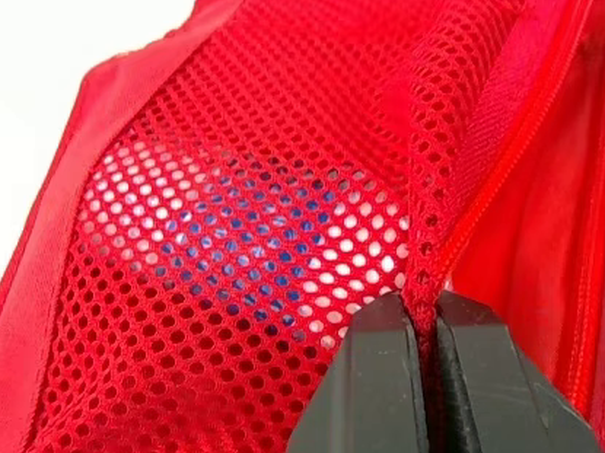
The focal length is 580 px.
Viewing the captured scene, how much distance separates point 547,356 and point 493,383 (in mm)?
56

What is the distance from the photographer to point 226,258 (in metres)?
0.128

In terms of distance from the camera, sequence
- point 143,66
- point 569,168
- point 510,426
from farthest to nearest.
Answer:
point 143,66 > point 569,168 > point 510,426

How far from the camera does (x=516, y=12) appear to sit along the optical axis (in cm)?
14.3

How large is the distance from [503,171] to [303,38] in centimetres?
7.9

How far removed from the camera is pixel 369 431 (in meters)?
0.059

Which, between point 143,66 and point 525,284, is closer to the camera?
point 525,284

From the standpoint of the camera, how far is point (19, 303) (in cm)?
15.5

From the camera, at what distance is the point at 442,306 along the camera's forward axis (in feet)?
0.270

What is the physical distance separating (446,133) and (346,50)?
0.197ft

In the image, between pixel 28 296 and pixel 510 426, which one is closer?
pixel 510 426

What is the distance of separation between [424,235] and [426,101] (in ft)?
0.110

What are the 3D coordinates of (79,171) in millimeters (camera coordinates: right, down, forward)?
(-62, -15, 168)

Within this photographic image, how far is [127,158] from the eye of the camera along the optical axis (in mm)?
160

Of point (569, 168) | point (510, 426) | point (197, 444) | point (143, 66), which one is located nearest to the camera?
point (510, 426)

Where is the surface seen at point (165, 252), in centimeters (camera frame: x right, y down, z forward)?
(-3.1, 0.6, 13.4)

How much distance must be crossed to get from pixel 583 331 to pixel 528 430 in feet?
0.208

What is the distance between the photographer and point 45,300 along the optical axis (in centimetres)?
14.7

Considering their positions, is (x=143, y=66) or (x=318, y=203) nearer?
(x=318, y=203)

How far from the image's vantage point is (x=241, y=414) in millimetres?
105

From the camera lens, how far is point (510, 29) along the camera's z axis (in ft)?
0.456

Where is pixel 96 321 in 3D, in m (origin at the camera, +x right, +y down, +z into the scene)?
(-0.045, 0.021, 0.132)

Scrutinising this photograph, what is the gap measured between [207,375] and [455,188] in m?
0.059
